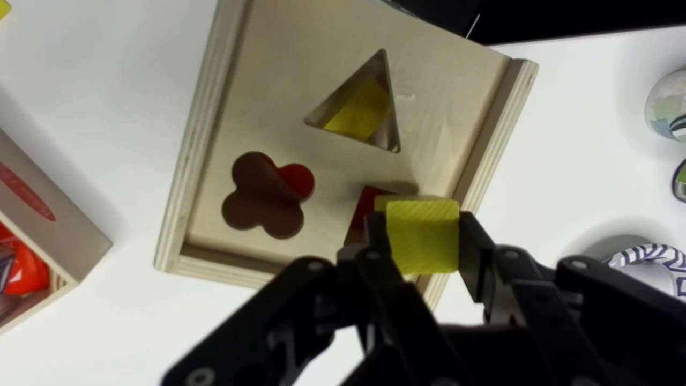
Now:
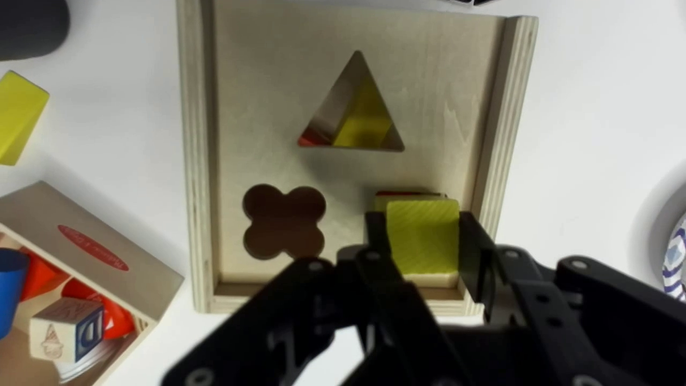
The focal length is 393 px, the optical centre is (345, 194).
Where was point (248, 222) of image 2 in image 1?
[233, 187]
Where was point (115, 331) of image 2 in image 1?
[20, 285]
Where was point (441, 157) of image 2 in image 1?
[429, 167]
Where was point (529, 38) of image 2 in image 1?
[529, 80]
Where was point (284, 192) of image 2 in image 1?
[277, 165]
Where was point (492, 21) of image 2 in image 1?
[499, 58]
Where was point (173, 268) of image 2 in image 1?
[102, 230]
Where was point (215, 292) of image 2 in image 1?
[181, 252]
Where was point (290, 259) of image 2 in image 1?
[265, 235]
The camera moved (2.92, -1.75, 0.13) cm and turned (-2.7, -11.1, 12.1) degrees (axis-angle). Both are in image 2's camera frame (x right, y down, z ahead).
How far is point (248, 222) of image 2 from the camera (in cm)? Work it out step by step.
In image 1: (233, 187)
Lens distortion: small
Corrected for the turn = (233, 187) rotated by (2.7, 11.1, -12.1) degrees = (310, 184)
Disparity in x = 310 − 248 = 62 px
Pixels from centre = 310 − 345 = -35 px
Depth = (focal length × move right − pixels from centre × move ahead) / disparity = (393 × 2.92 − (-35) × 0.13) / 62 = (1147.56 − (-4.55)) / 62 = 1152.11 / 62 = 18.6 cm
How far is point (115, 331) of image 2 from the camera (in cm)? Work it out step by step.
In image 1: (20, 285)
Lens distortion: small
Corrected for the turn = (20, 285) rotated by (2.7, 11.1, -12.1) degrees = (154, 306)
Disparity in x = 154 − 115 = 39 px
Pixels from centre = 154 − 345 = -191 px
Depth = (focal length × move right − pixels from centre × move ahead) / disparity = (393 × 2.92 − (-191) × 0.13) / 39 = (1147.56 − (-24.83)) / 39 = 1172.39 / 39 = 30.1 cm
